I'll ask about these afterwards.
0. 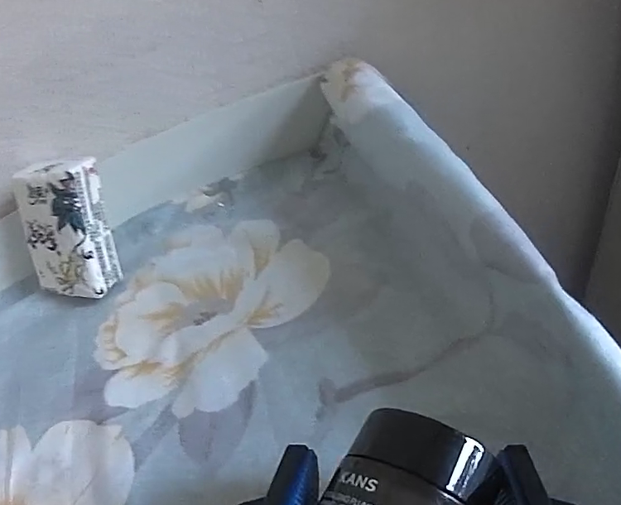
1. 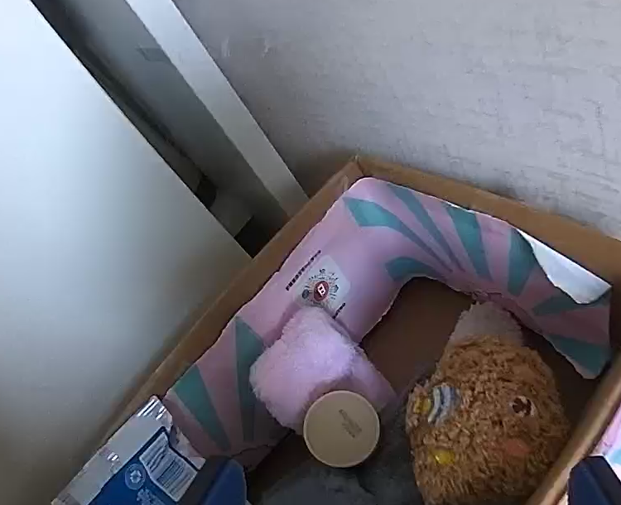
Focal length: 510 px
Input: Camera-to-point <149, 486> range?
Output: The camera is 20.4 centimetres from point <149, 486>.
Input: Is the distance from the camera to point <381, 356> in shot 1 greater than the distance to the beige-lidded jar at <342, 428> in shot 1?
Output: Yes.
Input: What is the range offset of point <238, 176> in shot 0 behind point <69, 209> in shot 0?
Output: By about 6.2 centimetres.
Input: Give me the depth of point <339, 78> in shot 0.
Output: 22.7 centimetres.
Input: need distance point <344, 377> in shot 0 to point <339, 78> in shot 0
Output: Approximately 13.9 centimetres.
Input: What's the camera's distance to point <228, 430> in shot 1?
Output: About 23.6 centimetres.
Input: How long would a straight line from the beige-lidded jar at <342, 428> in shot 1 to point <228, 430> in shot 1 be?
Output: My estimate is 6.5 centimetres.
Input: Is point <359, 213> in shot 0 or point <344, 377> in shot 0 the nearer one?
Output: Point <344, 377> in shot 0, I think.
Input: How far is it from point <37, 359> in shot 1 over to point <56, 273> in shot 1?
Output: About 5.2 centimetres.
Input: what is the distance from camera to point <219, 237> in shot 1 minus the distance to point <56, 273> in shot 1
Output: Around 5.0 centimetres, I think.
